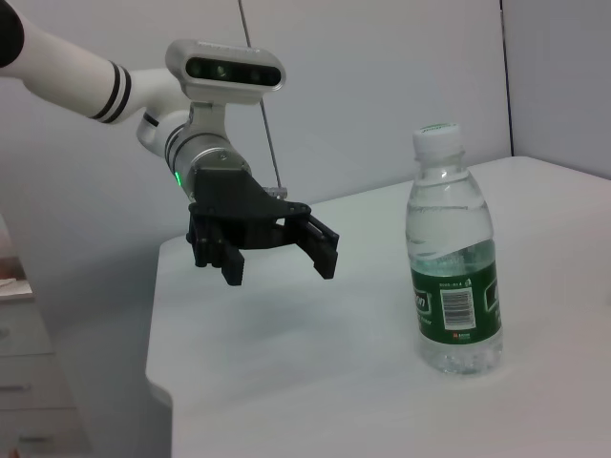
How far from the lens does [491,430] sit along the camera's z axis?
36.8 centimetres

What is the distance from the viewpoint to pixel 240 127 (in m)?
0.86

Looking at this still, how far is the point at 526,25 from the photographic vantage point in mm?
857

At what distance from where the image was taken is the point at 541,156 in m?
0.91

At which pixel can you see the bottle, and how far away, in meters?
(455, 286), 0.396 meters

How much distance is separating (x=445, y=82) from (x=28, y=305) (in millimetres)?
1040

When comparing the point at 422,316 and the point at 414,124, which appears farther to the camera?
the point at 414,124

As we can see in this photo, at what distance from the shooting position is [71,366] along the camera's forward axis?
0.93 metres

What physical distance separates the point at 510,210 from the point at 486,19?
34.7 centimetres

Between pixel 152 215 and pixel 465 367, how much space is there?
1.925 ft

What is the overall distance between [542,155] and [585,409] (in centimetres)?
61.4

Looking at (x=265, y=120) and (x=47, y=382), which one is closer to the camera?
(x=265, y=120)

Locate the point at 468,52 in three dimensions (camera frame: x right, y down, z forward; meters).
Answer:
(0.245, -0.280, 0.913)

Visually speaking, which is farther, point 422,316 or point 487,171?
point 487,171

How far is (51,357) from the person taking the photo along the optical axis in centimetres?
139.2

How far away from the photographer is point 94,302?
2.933 ft

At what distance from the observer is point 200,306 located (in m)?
0.63

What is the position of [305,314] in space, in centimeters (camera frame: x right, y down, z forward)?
(-0.7, 8.3, 56.7)
